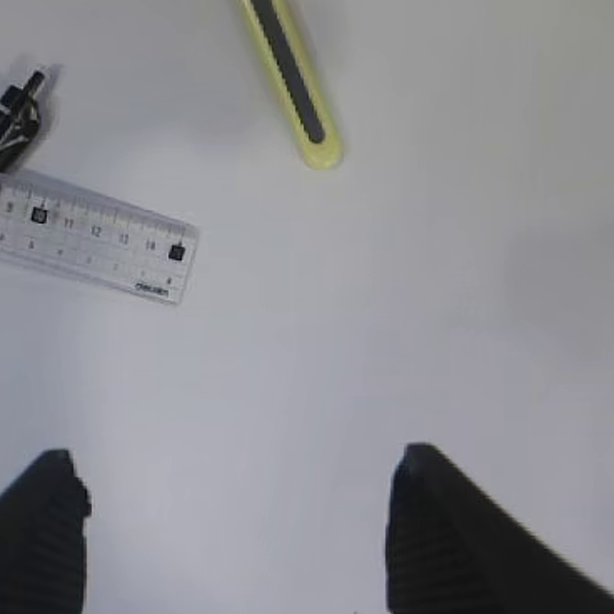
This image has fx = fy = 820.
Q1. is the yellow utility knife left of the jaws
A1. No.

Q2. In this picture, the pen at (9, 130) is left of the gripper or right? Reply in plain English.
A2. The pen at (9, 130)? left.

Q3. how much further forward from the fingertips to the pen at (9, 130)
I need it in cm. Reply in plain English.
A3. Close to 17.8 cm.

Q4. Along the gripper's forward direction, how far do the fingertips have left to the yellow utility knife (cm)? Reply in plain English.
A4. Roughly 20.2 cm.

